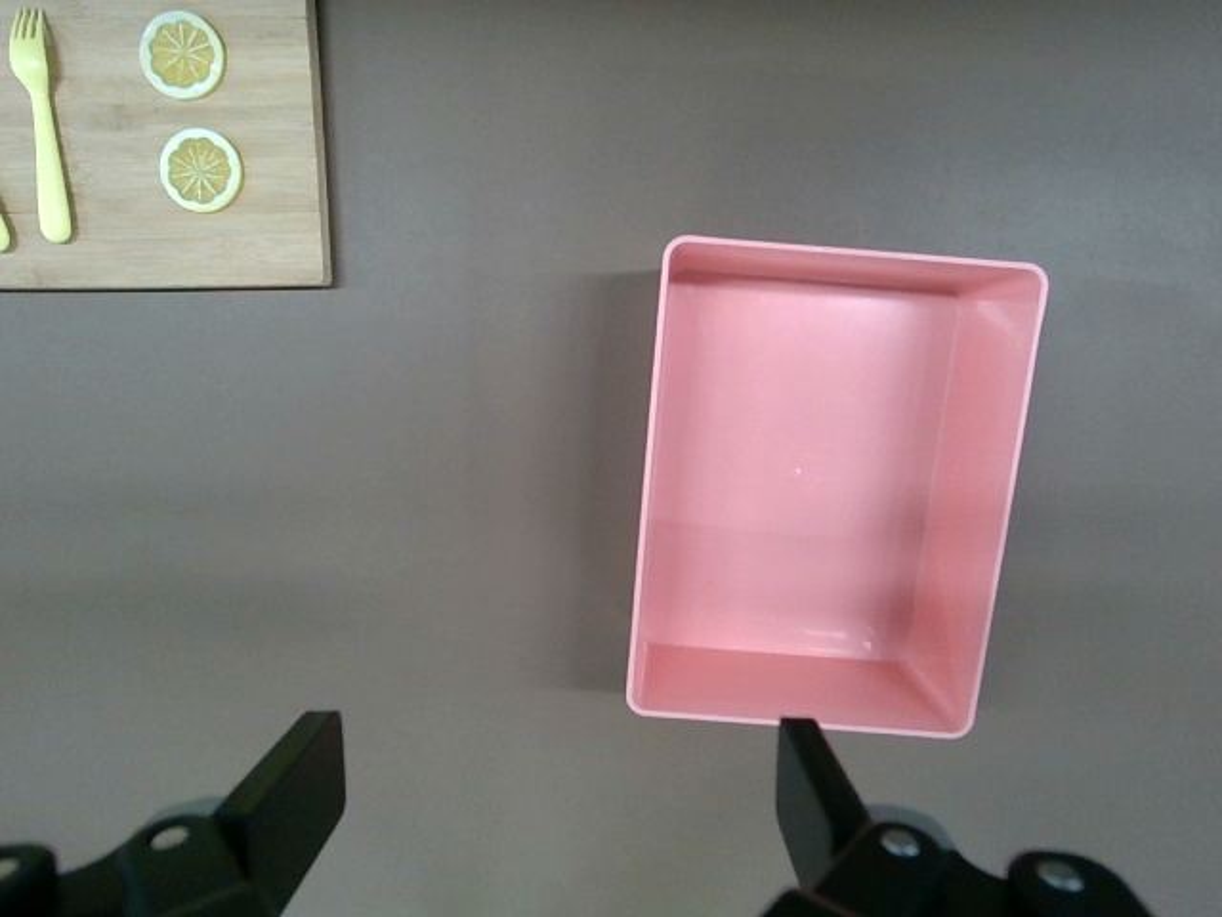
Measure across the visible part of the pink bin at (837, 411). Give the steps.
True size ~ 25.6 cm
Edge pixels: (646, 473), (1008, 503)
Apparent size = sqrt((1008 - 646)**2 + (503 - 473)**2) = 363 px
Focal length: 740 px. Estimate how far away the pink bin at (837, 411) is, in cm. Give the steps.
Distance = focal length * true size / apparent size = 740 * 25.6 / 363 = 52.2 cm
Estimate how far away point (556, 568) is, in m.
0.600
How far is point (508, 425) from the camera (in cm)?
58.1
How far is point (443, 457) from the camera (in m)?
0.586
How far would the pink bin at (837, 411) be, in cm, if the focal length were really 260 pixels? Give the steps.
Distance = focal length * true size / apparent size = 260 * 25.6 / 363 = 18.3 cm
